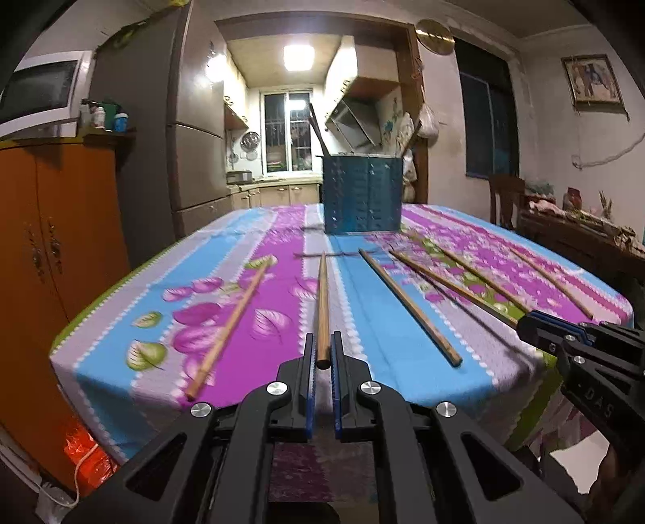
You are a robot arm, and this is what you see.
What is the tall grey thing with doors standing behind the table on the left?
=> A fridge
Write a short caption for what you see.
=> Wooden sticks scattered on a patterned tablecloth
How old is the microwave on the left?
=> I can't tell the microwave's age from a photo.
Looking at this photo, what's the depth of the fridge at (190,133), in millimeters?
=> 814 mm
